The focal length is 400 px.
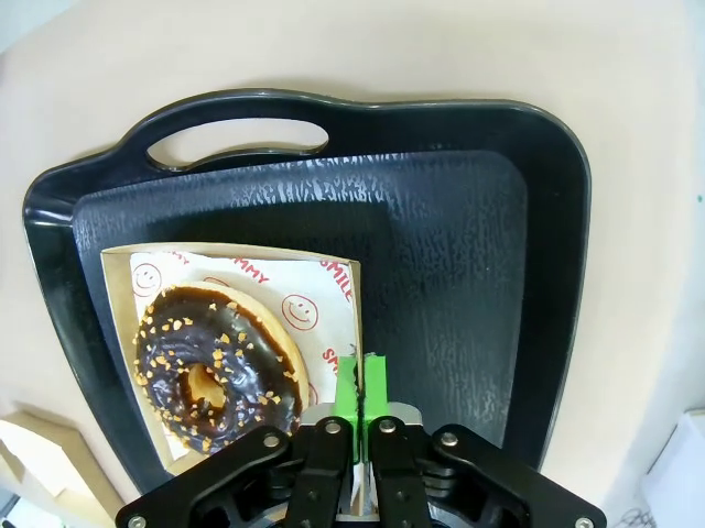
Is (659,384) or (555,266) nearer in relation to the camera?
(555,266)

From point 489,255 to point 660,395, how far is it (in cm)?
15.6

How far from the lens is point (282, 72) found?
154 millimetres

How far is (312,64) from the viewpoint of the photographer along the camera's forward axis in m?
0.15

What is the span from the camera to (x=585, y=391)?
0.19 meters

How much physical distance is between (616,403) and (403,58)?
0.719 ft

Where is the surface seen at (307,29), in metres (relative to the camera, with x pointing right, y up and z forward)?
(-0.021, 0.103, 0.146)

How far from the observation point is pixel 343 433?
0.10 metres

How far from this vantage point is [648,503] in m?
0.22

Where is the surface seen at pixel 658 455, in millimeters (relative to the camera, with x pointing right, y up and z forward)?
(218, -133, 210)

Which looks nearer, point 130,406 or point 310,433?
point 310,433

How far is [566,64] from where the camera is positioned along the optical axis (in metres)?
0.14

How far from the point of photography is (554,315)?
0.16m

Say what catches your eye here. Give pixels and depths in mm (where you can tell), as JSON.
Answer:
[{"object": "dark chocolate donut", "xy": [215, 369]}, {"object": "paper-lined cardboard box", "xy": [133, 276], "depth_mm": 170}]

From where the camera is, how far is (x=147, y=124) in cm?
13.7

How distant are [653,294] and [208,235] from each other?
0.23 metres

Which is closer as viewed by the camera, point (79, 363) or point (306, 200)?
point (306, 200)

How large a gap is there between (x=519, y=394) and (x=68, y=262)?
26.9 cm
